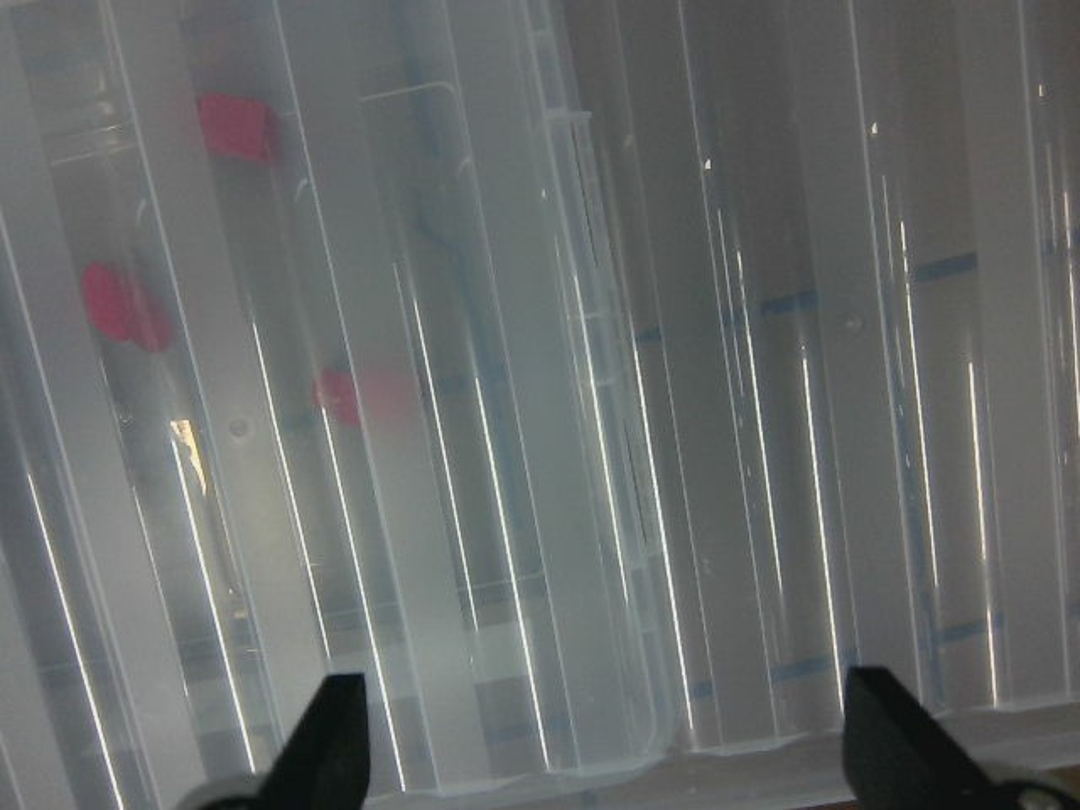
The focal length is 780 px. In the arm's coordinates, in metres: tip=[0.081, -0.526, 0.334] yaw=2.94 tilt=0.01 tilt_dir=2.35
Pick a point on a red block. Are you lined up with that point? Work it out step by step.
Red block: pixel (238, 125)
Going straight down, the gripper lands at: (570, 501)
Error right in the image: about -0.131 m
Error up in the image: about 0.157 m
Image right, in the arm's axes = (cos(yaw), sin(yaw)) = (cos(2.94), sin(2.94)) = (-0.980, 0.200)
Image up, in the arm's axes = (-sin(yaw), cos(yaw)) = (-0.200, -0.980)
Move = error right * image right + error up * image up = -0.131 * (-0.980, 0.200) + 0.157 * (-0.200, -0.980) = (0.097, -0.180) m
New position = tip + move = (0.081, -0.526) + (0.097, -0.180) = (0.178, -0.706) m
Distance to move = sqrt(0.097^2 + (-0.180)^2) = 0.204 m
Lined up (within 0.02 m)? 0.204 >= 0.02, so no
